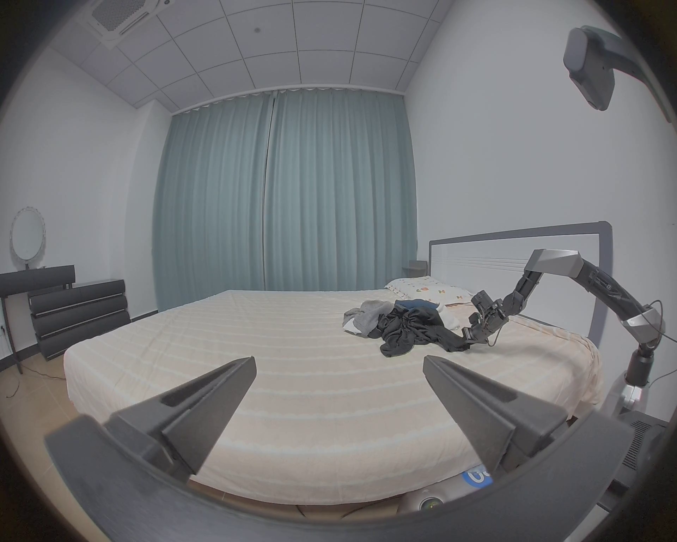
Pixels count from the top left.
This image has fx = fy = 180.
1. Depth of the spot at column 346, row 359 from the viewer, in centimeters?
Its depth is about 53.2cm.
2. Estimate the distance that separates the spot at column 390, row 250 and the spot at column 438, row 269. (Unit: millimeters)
Roughly 600mm.
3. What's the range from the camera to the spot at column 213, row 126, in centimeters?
Estimated at 166.8cm.
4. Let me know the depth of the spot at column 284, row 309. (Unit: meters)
Roughly 1.055m.
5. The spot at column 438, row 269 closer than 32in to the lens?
No.
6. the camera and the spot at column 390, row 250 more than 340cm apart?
No.
